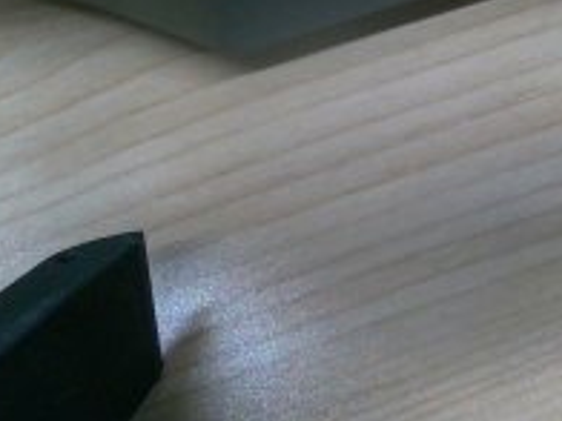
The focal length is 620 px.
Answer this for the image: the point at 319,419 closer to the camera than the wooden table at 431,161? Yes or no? Yes
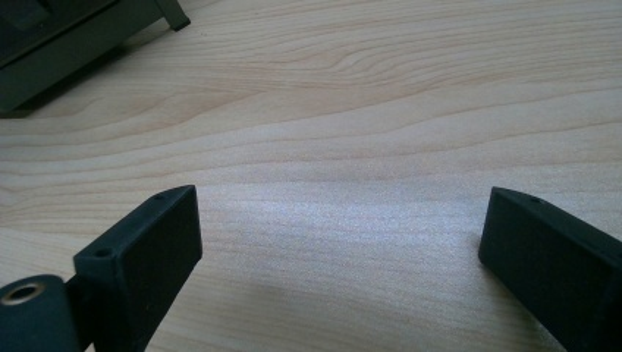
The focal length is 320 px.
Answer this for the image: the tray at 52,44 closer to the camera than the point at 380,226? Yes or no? No
